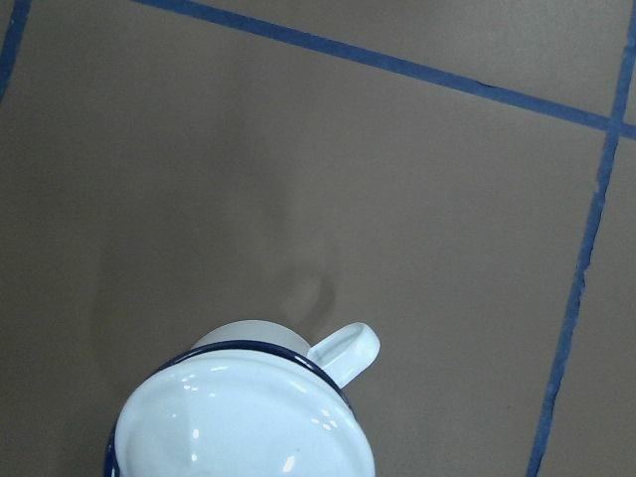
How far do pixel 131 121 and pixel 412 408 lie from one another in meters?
0.258

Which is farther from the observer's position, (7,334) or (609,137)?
(609,137)

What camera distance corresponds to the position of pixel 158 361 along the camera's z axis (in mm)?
291

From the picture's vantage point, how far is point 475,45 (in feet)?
1.012

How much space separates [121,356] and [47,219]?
0.097 metres

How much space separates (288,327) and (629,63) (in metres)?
0.295

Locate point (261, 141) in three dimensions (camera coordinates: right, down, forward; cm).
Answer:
(-3.6, -6.4, 29.7)

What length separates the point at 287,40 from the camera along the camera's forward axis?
29.8 cm

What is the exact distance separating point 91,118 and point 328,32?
0.524 ft

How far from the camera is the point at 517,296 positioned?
311mm

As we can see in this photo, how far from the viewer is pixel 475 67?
1.011 ft

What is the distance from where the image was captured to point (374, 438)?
0.992 ft

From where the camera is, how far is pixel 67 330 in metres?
0.286

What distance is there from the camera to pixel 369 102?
0.992 ft

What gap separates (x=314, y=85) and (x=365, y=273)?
0.126 meters

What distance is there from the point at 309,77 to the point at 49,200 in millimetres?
180

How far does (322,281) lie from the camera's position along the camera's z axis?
300 millimetres

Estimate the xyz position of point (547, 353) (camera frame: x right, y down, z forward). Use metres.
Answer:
(0.154, 0.076, 0.312)

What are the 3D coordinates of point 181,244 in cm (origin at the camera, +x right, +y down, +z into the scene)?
(-8.7, 0.2, 29.2)
